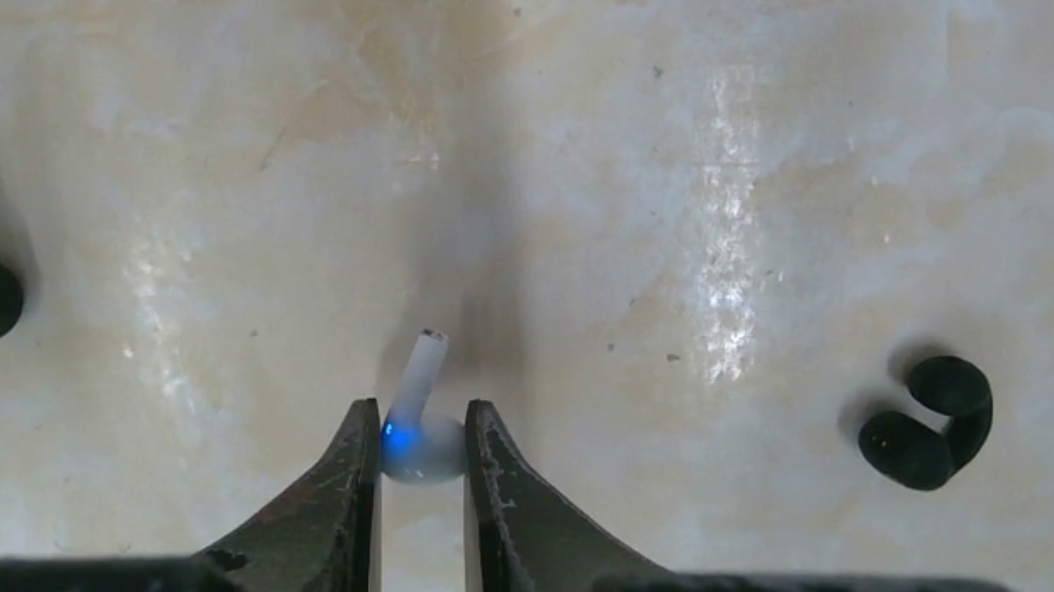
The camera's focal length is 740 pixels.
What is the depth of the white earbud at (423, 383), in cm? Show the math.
Actual size: about 3.1 cm
Edges: (423, 331), (423, 482)
Size in pixels = 482 - 331 = 151 px
Distance from the camera = focal length * actual size / size in pixels = 740 * 3.1 / 151 = 15.2 cm
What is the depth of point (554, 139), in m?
0.142
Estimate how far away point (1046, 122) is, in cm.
13.1
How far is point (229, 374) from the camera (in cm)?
16.5
